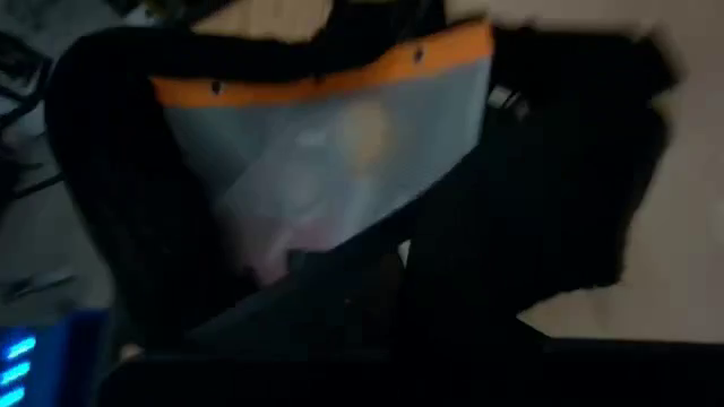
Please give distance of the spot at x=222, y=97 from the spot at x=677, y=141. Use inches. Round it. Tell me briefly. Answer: The distance of the spot at x=222, y=97 from the spot at x=677, y=141 is about 15 in.
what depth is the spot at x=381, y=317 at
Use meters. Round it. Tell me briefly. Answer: In this image, the depth of the spot at x=381, y=317 is roughly 0.07 m.
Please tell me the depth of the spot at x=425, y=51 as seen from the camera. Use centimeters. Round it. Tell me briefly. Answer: Along the camera's viewing axis, the spot at x=425, y=51 is 30 cm out.
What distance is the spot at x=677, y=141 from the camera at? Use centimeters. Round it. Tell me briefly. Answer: The estimated depth of the spot at x=677, y=141 from the camera is 27 cm.
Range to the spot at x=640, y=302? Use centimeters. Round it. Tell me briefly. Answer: Measured from the camera, the spot at x=640, y=302 is 25 cm away.
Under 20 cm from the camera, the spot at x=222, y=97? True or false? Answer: false
